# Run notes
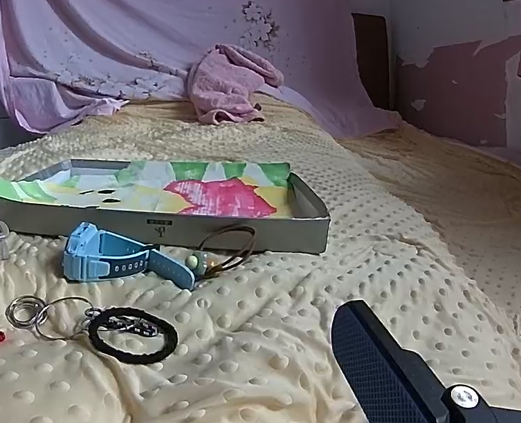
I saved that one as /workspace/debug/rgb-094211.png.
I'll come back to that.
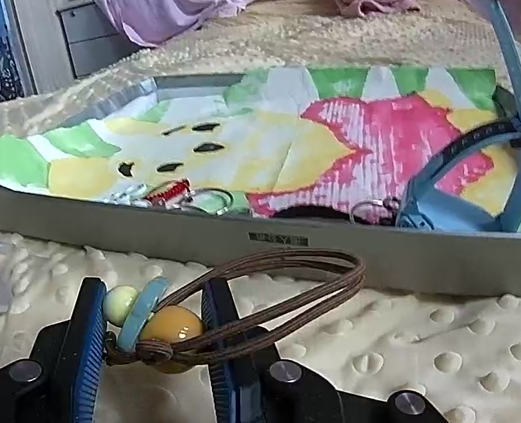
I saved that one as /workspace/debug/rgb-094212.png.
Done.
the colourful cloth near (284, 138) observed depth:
321 mm.
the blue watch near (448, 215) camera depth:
172 mm.
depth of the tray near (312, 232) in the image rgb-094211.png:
406 mm.
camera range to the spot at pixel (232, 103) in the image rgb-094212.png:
389 mm.
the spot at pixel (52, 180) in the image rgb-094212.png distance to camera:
258 mm.
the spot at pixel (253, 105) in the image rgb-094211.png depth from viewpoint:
1398 mm.
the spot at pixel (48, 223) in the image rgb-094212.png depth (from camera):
201 mm.
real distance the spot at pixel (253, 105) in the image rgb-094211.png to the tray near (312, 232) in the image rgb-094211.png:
1062 mm.
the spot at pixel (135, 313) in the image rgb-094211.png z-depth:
277 mm.
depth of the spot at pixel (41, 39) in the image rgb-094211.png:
1437 mm.
